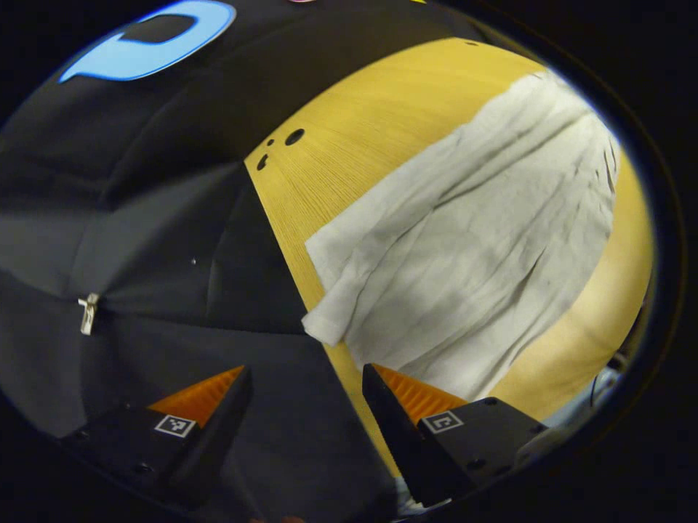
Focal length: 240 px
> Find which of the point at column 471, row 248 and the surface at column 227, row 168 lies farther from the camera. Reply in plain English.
Ranking the point at column 471, row 248 and the surface at column 227, row 168 by depth, the farther comes out as the surface at column 227, row 168.
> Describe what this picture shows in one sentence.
A gripper with black and orange fingers is held over a light wooden surface with a wrinkled pale grey cloth item on it, next to black material on the left.
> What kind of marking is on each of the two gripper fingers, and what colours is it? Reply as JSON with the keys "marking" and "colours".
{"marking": "square printed tag", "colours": ["black", "white"]}
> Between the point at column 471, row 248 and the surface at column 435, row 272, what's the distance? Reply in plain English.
The straight-line distance between the point at column 471, row 248 and the surface at column 435, row 272 is 41mm.
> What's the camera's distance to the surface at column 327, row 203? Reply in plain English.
Judging by eye, the surface at column 327, row 203 is 301mm from the camera.
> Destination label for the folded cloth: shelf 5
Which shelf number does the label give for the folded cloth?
The label says the folded cloth goes on shelf 5.
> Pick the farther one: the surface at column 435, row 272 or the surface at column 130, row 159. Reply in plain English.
Between the surface at column 435, row 272 and the surface at column 130, row 159, the object deeper in the scene is the surface at column 130, row 159.
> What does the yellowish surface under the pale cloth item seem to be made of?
It seems to be made of light-coloured wood or a wood-look board.
